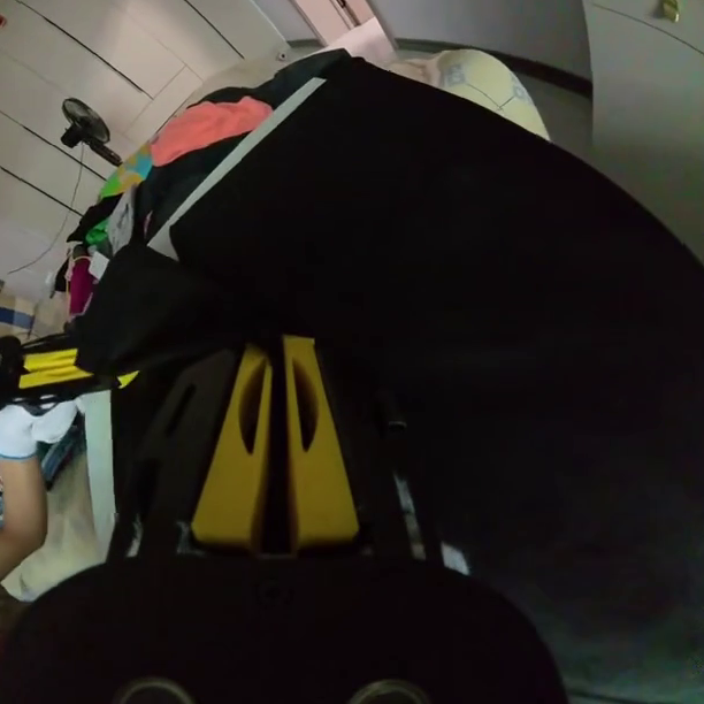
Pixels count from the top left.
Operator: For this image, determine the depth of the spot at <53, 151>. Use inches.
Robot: 72.2
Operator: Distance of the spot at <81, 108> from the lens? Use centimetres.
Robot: 129.1
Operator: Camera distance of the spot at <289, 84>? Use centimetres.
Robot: 72.9
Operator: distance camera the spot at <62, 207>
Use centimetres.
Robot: 225.7
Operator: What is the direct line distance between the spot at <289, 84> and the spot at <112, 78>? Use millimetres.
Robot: 2768
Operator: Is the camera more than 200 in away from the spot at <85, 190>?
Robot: no
